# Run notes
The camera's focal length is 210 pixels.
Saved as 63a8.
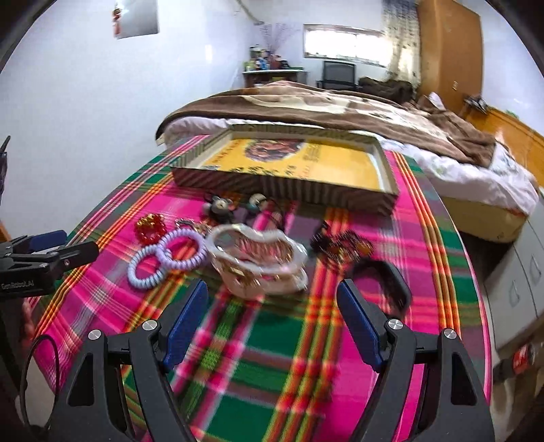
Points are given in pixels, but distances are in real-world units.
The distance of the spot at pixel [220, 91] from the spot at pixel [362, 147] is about 214.2 centimeters.
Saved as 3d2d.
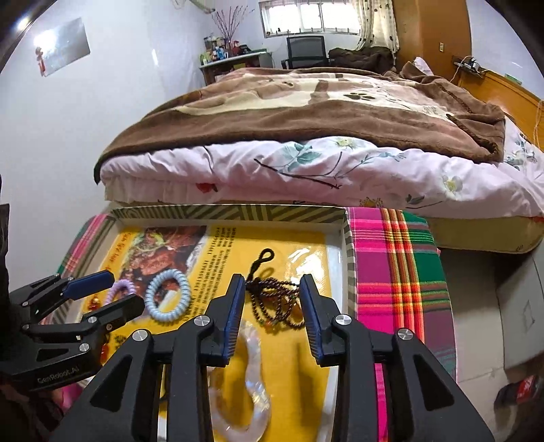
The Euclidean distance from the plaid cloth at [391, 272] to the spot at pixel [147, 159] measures 65.6 centimeters.
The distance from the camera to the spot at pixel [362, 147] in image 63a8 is 38.7 centimeters.
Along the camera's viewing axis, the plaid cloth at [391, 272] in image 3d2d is 17.0 centimeters out.
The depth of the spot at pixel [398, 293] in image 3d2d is 15.5 centimeters.
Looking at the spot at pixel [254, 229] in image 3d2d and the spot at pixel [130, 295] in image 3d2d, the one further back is the spot at pixel [254, 229] in image 3d2d.
